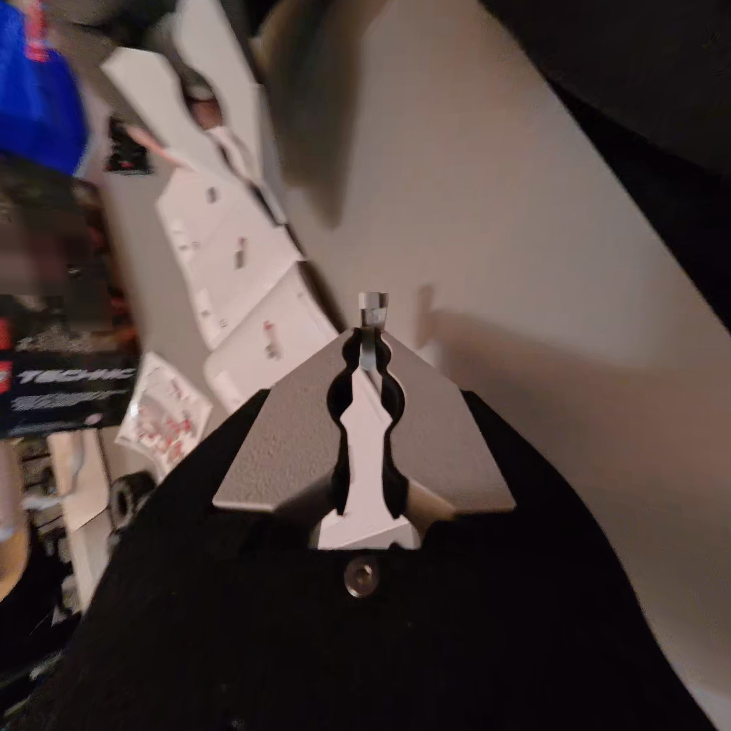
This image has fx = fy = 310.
camera range to point (444, 364) (millimeters): 180
point (341, 104)/point (505, 368) closer to camera: point (505, 368)
point (115, 454) or point (237, 308) nearer camera: point (237, 308)
point (631, 57) depth (from camera) (millimeters): 124
sensor-to-point (209, 522) distance (millimeters): 61
